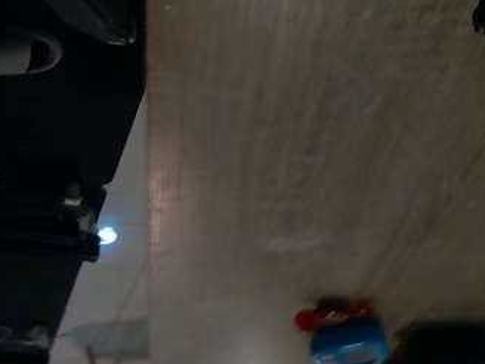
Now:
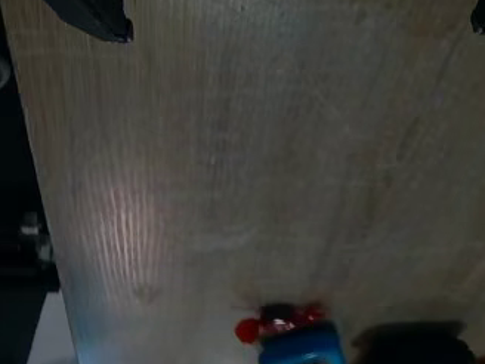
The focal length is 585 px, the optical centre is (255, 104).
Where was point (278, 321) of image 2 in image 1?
[333, 313]
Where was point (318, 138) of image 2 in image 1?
[393, 162]
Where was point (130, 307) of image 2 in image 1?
[204, 294]
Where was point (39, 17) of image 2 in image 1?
[176, 63]
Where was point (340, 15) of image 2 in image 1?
[427, 67]
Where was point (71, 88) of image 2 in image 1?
[191, 117]
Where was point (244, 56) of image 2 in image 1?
[340, 97]
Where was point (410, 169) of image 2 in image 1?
[469, 190]
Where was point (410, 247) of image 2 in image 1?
[460, 255]
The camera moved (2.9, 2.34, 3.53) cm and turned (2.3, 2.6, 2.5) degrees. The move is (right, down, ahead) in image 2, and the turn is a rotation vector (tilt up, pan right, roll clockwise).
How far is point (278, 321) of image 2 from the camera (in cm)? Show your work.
Same point in image 1: (333, 313)
Lens distortion: small
Corrected for the turn = (333, 313) rotated by (-2.3, -2.6, -2.5) degrees = (317, 336)
Disparity in x = 317 - 278 = 39 px
Pixels from centre = 317 - 255 = 62 px
Depth = (focal length * move right - pixels from centre * move ahead) / disparity = (585 * 2.9 - 62 * 3.53) / 39 = (1696.5 - 218.86) / 39 = 1477.64 / 39 = 37.9 cm
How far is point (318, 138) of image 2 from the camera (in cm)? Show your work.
Same point in image 1: (393, 162)
Lens distortion: small
Corrected for the turn = (393, 162) rotated by (-2.3, -2.6, -2.5) degrees = (369, 180)
Disparity in x = 369 - 318 = 51 px
Pixels from centre = 369 - 255 = 114 px
Depth = (focal length * move right - pixels from centre * move ahead) / disparity = (585 * 2.9 - 114 * 3.53) / 51 = (1696.5 - 402.42) / 51 = 1294.08 / 51 = 25.4 cm
